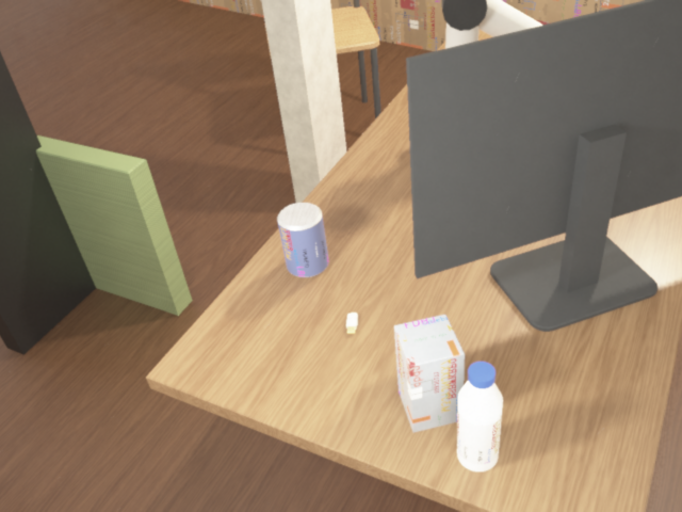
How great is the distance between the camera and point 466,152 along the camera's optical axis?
0.879 m

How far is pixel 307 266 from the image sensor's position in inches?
45.60

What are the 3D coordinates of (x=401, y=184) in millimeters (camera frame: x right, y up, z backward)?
(119, 142, -1366)

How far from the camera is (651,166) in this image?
100.9cm

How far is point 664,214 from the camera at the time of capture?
3.982 feet

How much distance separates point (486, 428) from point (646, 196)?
0.475 meters

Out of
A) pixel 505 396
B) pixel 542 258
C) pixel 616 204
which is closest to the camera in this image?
pixel 505 396

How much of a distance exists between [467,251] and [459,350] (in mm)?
191

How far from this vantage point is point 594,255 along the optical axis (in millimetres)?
1043

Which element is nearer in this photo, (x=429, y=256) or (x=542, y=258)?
(x=429, y=256)

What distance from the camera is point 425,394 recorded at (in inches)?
34.39

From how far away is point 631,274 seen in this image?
1.093 metres

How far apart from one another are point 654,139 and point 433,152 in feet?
1.152

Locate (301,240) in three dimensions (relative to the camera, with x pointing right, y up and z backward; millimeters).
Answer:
(-65, 25, -1123)

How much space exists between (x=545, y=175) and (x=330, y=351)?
0.402 metres

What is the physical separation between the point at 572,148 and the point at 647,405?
0.357 metres

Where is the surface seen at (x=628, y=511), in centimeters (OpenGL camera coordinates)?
(33.6, -29.9, -80.7)

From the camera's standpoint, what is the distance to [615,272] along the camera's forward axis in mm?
1101

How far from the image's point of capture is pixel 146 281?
7.409ft

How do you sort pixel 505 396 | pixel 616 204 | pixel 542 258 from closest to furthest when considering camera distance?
pixel 505 396, pixel 616 204, pixel 542 258

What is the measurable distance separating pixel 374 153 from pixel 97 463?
1.155 meters
